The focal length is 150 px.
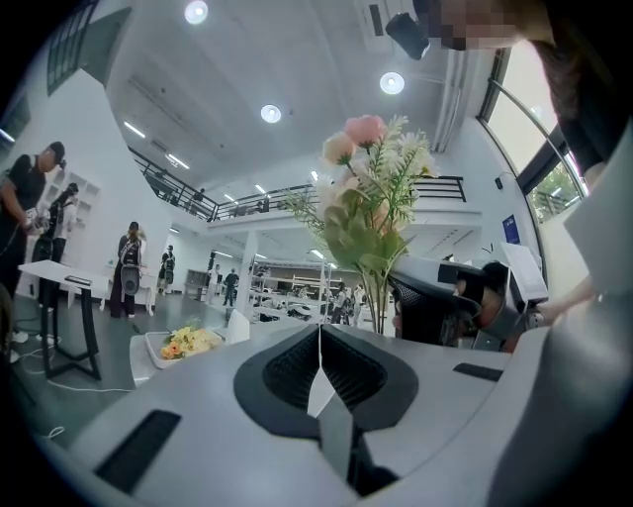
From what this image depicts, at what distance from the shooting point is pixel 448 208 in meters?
2.33

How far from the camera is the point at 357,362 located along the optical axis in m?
0.07

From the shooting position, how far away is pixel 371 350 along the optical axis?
0.217ft

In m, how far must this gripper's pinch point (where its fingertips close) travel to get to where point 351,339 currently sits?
0.03

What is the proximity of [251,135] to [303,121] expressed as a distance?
159.8 cm

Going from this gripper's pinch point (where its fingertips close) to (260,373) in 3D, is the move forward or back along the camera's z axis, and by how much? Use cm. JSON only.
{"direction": "back", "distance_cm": 6.0}

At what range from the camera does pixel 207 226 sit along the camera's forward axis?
431.8 cm

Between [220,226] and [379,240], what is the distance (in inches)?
204.05

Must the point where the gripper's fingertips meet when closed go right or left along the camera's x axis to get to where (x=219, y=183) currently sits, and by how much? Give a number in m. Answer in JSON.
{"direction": "left", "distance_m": 3.941}

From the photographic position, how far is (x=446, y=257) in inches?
140.29

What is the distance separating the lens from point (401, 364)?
0.171 feet

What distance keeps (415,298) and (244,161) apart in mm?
5848

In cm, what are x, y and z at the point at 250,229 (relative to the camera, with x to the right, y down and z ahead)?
(-177.3, -62.6, 374.4)

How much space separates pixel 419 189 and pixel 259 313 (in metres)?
4.71

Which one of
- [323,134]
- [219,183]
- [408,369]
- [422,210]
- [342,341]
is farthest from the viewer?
[219,183]

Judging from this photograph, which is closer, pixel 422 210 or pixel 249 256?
pixel 422 210

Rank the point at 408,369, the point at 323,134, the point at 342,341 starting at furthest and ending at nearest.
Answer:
the point at 323,134 → the point at 342,341 → the point at 408,369

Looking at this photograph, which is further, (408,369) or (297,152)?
(297,152)

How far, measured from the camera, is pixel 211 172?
4.53 meters

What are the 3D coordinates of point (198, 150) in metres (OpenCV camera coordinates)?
(-4.087, -3.530, 3.695)

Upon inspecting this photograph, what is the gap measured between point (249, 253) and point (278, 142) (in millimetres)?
3346

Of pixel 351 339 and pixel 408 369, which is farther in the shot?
pixel 351 339

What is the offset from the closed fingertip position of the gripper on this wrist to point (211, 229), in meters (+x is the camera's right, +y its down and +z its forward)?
(-3.514, -0.831, 4.181)

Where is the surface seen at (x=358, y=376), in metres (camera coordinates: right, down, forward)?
(0.022, 0.067, 0.065)

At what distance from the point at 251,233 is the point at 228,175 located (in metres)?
3.03

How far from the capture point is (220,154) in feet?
13.30

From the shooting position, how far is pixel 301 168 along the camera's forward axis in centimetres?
441.9
